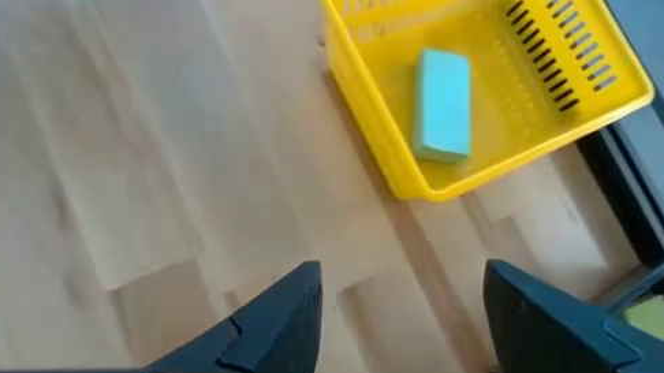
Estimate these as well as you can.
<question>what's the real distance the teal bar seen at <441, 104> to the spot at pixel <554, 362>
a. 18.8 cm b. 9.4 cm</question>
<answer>a</answer>
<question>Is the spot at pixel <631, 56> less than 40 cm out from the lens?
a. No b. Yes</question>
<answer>b</answer>
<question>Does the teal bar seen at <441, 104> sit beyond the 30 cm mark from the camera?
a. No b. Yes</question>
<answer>a</answer>
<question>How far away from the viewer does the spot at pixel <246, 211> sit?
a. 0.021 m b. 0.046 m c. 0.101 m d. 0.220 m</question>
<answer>d</answer>
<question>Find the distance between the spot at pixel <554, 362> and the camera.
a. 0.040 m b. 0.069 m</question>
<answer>b</answer>
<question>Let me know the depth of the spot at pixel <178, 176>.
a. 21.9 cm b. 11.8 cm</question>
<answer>a</answer>
